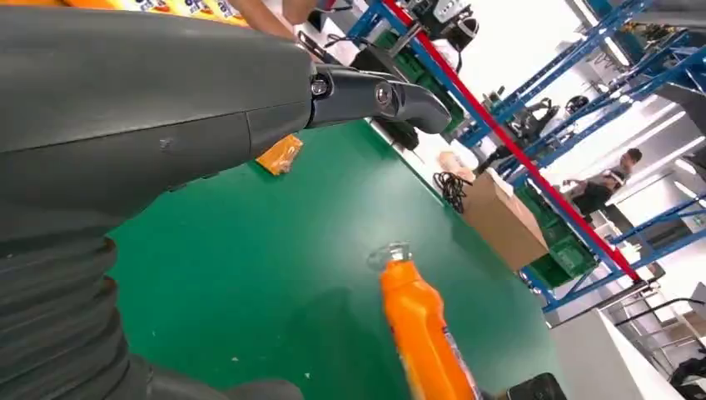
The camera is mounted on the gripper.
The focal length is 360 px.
Input: which is deeper the point at (x=378, y=66) or the point at (x=377, y=268)
(A) the point at (x=377, y=268)
(B) the point at (x=378, y=66)
Output: (B) the point at (x=378, y=66)
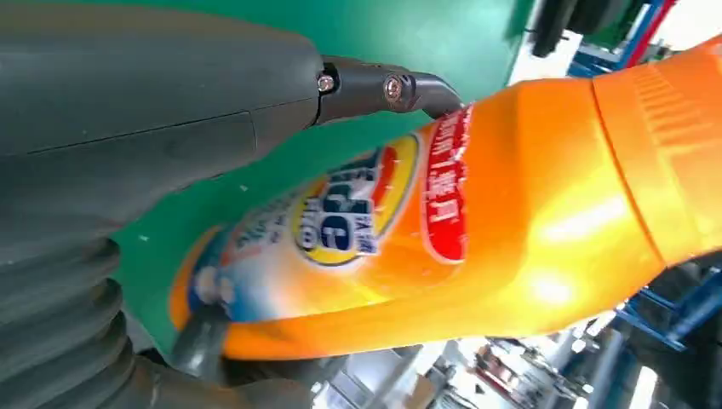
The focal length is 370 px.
Input: which is deeper the point at (x=309, y=166) or the point at (x=219, y=183)
(A) the point at (x=309, y=166)
(B) the point at (x=219, y=183)
Output: (A) the point at (x=309, y=166)
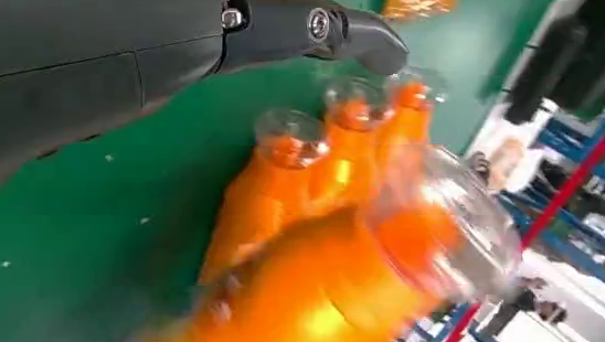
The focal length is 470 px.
Input: which is deeper the point at (x=73, y=152) or the point at (x=318, y=201)
(A) the point at (x=318, y=201)
(B) the point at (x=73, y=152)
Output: (A) the point at (x=318, y=201)
